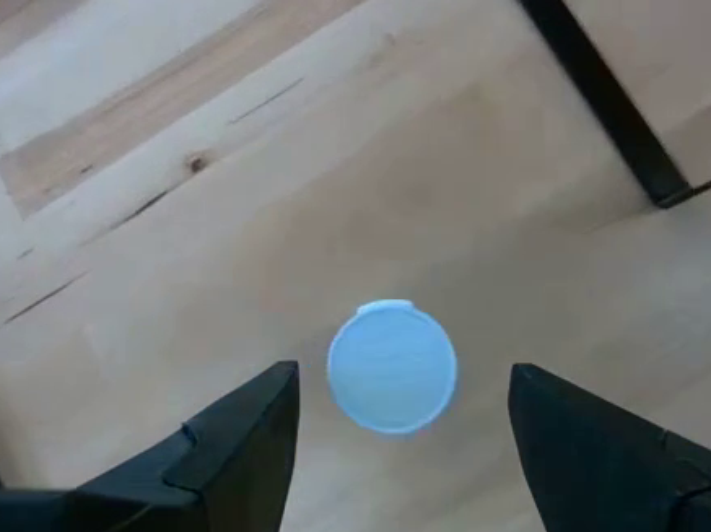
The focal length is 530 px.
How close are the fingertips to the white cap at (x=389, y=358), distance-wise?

Approx. 0.008 meters

